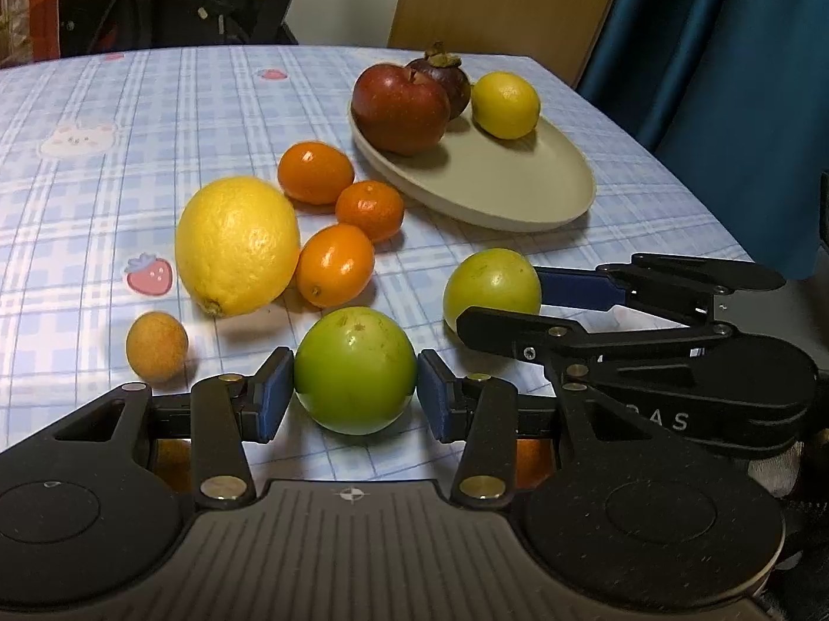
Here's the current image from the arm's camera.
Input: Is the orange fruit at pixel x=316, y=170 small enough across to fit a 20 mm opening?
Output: Nope
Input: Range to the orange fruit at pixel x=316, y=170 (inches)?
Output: 9.4
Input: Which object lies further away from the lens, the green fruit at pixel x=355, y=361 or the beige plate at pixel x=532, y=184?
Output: beige plate
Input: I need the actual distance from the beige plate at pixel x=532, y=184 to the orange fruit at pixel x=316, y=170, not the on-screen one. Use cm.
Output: 17.5
